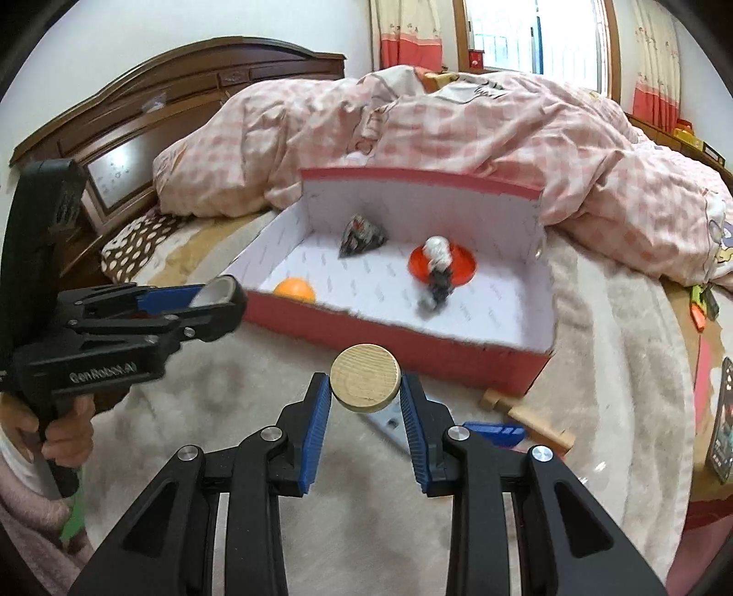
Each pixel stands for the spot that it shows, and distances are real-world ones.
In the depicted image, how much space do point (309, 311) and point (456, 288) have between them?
0.142 m

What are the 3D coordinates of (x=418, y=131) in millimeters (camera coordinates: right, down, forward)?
(70, -239, 324)

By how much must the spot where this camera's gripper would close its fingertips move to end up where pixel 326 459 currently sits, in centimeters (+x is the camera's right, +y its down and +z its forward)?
(-2.8, 6.6, 4.1)

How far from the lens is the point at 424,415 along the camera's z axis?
8.8cm

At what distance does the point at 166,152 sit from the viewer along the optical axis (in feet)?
1.787

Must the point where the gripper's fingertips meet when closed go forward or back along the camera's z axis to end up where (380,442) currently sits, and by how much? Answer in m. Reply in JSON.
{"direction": "forward", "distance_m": 0.046}

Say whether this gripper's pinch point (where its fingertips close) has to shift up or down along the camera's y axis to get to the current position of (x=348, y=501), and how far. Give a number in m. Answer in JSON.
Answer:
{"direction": "down", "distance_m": 0.086}

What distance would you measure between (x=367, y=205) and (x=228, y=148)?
32.9cm

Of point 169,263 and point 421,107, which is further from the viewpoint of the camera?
point 169,263

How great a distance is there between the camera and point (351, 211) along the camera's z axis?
326 mm

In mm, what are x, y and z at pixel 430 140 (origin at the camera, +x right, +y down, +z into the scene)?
(86, -222, 321)

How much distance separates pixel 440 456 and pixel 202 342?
0.265m

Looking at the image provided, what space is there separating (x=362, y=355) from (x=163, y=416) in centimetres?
21.2

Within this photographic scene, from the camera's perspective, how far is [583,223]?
282 millimetres

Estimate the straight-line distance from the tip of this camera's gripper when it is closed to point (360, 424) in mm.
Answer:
72

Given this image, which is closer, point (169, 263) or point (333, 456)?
point (333, 456)

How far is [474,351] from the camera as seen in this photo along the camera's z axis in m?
0.166

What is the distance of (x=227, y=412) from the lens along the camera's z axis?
0.654 ft

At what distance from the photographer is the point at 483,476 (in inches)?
2.24

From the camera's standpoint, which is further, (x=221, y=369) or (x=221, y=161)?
(x=221, y=161)

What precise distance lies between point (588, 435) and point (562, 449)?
0.105ft

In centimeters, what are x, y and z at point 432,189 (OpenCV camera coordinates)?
(6.8, -12.2, 26.7)

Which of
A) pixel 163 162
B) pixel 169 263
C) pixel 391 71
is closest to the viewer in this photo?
pixel 391 71

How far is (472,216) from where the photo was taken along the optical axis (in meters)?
0.270

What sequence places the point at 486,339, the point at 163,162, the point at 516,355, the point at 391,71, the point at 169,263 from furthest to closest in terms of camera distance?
the point at 163,162 → the point at 169,263 → the point at 391,71 → the point at 486,339 → the point at 516,355

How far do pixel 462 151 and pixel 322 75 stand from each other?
178.4cm

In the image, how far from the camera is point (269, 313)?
9.24 inches
